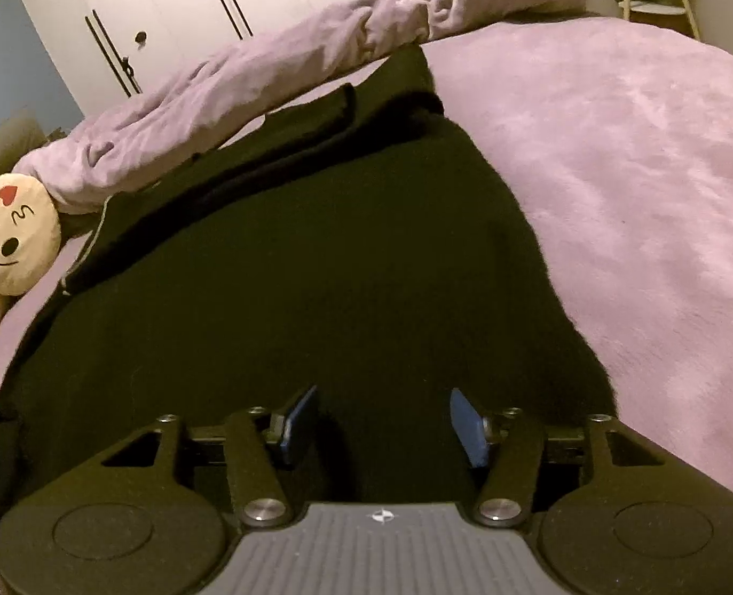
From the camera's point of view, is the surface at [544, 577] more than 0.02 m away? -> yes
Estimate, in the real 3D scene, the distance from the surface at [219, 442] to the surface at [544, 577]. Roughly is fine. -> 0.08 m
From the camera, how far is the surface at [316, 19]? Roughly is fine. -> Its depth is about 0.61 m.
